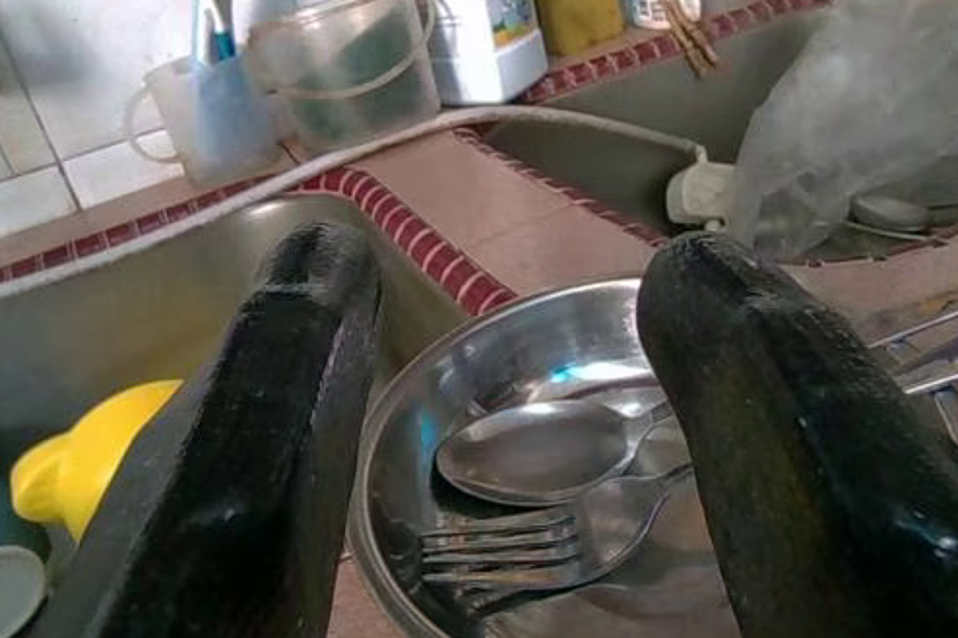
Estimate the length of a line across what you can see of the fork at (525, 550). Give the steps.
Physical span ≈ 5.6 cm
Edges: (423, 579), (655, 515)
Span in the image = √((655 - 423)² + (579 - 515)²) = 241 px
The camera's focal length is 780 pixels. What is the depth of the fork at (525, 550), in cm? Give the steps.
Distance from the camera = focal length · physical span / span in the image = 780 · 5.6 / 241 = 18.1 cm
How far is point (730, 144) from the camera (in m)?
0.631
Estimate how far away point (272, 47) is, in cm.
46.2
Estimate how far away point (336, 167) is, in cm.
49.2
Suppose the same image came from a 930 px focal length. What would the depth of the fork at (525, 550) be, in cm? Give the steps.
Distance from the camera = focal length · physical span / span in the image = 930 · 5.6 / 241 = 21.6 cm
